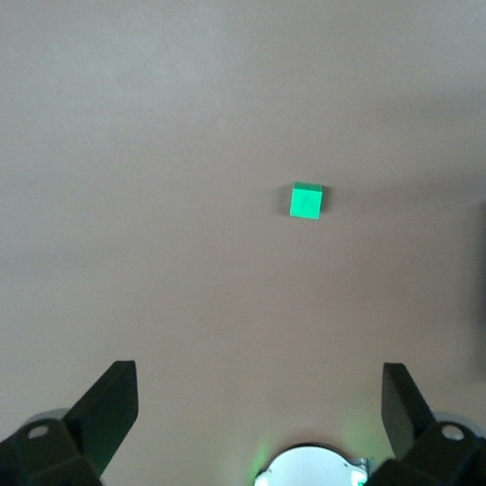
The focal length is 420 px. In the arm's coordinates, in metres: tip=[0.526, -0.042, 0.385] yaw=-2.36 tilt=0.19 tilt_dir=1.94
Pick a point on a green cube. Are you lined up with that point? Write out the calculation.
Green cube: pixel (306, 199)
Spot straight below the gripper: (300, 205)
Error right in the image ≈ 0.007 m
Error up in the image ≈ 0.007 m
Image right, in the arm's axes = (cos(yaw), sin(yaw)) = (cos(-2.36), sin(-2.36)) = (-0.710, -0.704)
Image up, in the arm's axes = (-sin(yaw), cos(yaw)) = (0.704, -0.710)
Move = error right × image right + error up × image up = 0.007 × (-0.710, -0.704) + 0.007 × (0.704, -0.710) = (0.000, -0.010) m
Goal = tip + move = (0.526, -0.042) + (0.000, -0.010) = (0.526, -0.052) m
Distance to move = √(0.000² + (-0.010)²) = 0.010 m
Lined up (within 0.02 m)? 0.010 < 0.02, so yes
